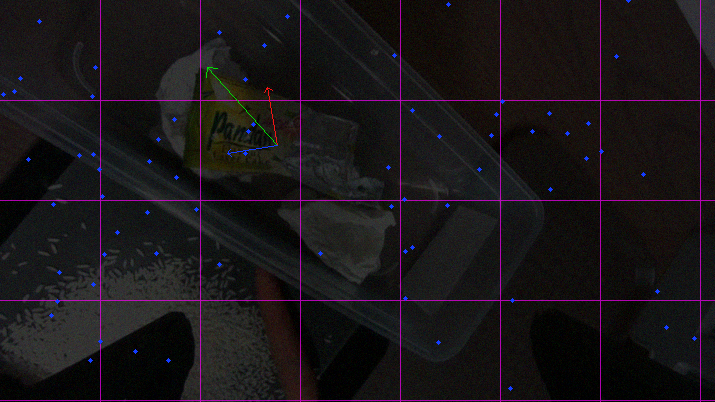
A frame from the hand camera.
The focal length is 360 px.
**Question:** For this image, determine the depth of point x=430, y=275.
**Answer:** 30.3 cm

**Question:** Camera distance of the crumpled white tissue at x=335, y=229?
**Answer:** 26.2 cm

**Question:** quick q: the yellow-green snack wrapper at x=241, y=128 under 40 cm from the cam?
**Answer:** yes

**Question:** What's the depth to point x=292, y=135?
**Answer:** 24.5 cm

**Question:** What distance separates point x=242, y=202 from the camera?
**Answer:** 26.9 cm

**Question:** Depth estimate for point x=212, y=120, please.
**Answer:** 21.3 cm

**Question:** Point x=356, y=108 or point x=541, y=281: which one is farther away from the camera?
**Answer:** point x=541, y=281

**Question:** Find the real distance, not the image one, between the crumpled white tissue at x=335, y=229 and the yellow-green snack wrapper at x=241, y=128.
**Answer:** 9.4 cm

